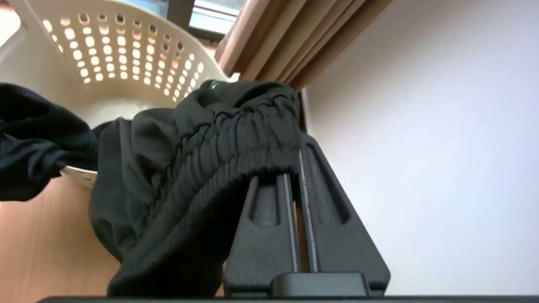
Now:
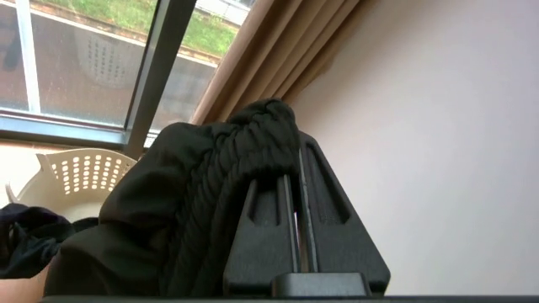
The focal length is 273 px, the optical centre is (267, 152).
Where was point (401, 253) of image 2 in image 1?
[492, 242]
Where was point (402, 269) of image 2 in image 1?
[488, 262]
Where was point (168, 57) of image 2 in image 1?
out of view
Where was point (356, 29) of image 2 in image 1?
out of view
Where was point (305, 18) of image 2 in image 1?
out of view
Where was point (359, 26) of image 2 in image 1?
out of view
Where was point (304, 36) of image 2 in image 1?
out of view
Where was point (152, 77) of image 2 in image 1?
out of view
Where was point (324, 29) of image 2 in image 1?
out of view
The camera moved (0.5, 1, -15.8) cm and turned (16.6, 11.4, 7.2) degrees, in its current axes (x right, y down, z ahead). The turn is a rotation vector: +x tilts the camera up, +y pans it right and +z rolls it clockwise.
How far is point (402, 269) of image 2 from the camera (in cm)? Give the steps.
Match in image 1: (488, 262)
Lens distortion: small
With the camera's turn undone = (488, 262) rotated by (-16.6, -11.4, -7.2) degrees = (450, 316)
Parallax in x = 450 - 402 = 48 px
Pixels from centre = 450 - 267 = 183 px
Depth = (focal length * move right - pixels from centre * move ahead) / parallax = (273 * 0.5 - 183 * (-15.8)) / 48 = (136.5 - (-2891.4)) / 48 = 3027.9 / 48 = 63.1 cm
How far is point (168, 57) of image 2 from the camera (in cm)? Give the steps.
Match in image 1: out of view, so can't triangulate
Estimated depth ~ 96.8 cm
